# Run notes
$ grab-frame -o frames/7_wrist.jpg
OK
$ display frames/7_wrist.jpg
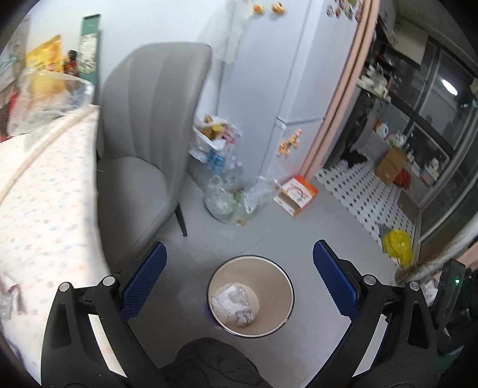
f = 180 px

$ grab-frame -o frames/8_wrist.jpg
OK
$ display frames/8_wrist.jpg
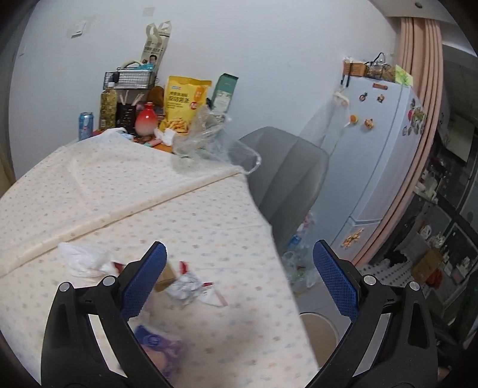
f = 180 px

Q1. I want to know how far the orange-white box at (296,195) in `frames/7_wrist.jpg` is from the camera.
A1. 46.1 inches

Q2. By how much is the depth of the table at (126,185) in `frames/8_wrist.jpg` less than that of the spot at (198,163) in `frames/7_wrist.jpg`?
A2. 28.7 inches

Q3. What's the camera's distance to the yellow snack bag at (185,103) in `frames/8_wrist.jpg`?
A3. 27.6 inches

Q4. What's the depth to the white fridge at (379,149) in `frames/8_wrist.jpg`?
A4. 29.9 inches

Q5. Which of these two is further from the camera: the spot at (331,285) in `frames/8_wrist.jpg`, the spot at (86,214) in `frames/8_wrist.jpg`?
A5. The spot at (86,214) in `frames/8_wrist.jpg`

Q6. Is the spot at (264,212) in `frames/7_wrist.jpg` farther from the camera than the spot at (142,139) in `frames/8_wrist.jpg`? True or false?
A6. True

